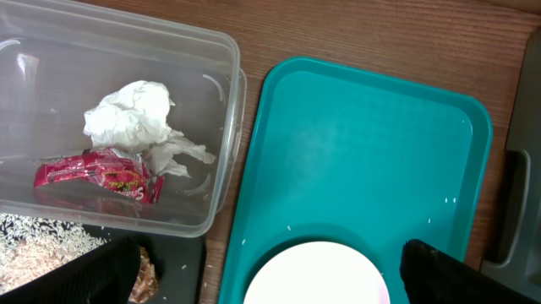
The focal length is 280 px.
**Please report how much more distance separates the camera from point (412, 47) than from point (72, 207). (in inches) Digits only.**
4.0

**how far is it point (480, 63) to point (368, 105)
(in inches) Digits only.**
6.6

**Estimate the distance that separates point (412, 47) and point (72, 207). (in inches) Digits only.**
17.0

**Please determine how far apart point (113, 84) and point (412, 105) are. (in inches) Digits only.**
14.9

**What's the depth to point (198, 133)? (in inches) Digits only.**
13.4

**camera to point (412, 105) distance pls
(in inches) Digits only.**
14.2

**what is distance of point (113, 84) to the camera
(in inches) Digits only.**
13.0

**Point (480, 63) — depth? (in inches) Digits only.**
14.5

